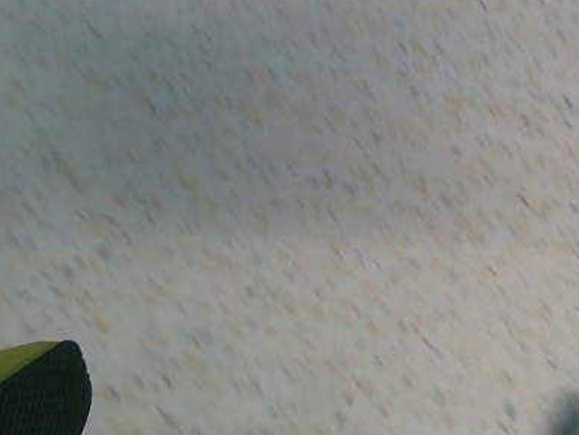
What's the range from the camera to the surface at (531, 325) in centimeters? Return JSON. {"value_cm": 23.3}
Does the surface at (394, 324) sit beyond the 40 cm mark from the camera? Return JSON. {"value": false}
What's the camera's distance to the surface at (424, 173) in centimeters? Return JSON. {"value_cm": 24.2}
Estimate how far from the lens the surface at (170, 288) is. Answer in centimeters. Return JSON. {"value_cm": 21.7}
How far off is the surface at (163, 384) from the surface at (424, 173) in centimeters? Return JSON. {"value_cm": 12.8}
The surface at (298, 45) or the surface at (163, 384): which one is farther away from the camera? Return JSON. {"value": "surface at (298, 45)"}
